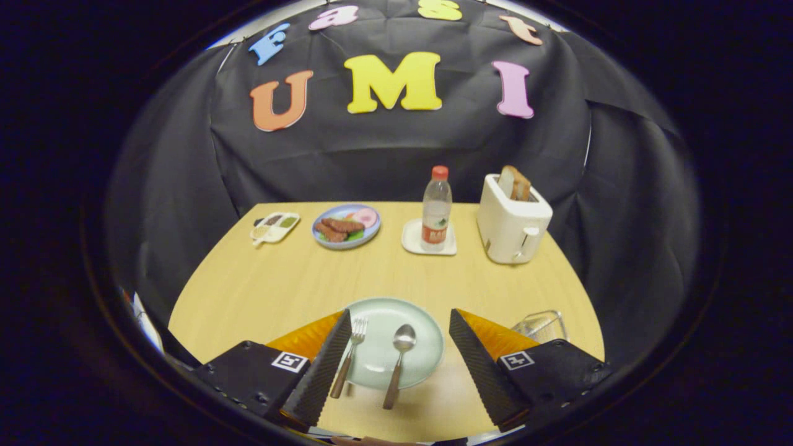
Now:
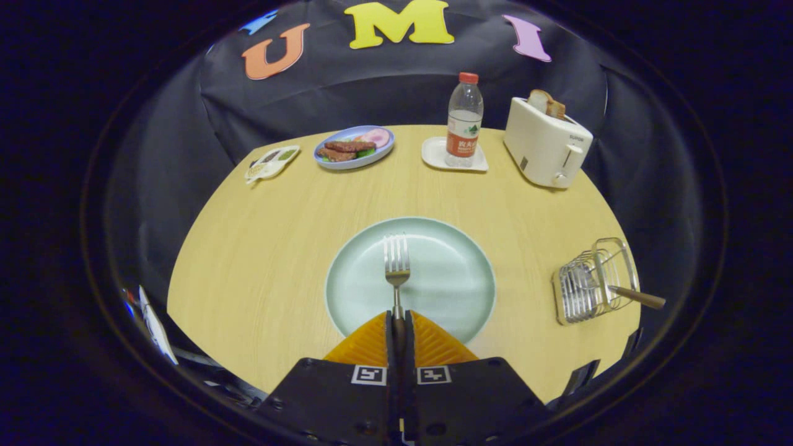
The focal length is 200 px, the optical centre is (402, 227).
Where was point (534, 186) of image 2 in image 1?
[496, 264]
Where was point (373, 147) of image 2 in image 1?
[362, 229]
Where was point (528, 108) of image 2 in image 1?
[496, 191]
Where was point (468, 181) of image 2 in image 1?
[438, 264]
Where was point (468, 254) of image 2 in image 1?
[428, 330]
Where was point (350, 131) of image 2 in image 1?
[344, 207]
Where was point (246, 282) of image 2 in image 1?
[254, 330]
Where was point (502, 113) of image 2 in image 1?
[479, 186]
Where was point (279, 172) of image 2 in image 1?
[281, 239]
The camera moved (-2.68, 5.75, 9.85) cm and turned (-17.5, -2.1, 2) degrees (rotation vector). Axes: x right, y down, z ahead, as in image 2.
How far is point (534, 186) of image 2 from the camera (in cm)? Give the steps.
Match in image 1: (496, 264)
Lens distortion: too large to triangulate
Estimated depth ≈ 34.5 cm
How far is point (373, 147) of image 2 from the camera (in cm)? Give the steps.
Match in image 1: (362, 229)
Lens distortion: too large to triangulate
Estimated depth ≈ 43.7 cm
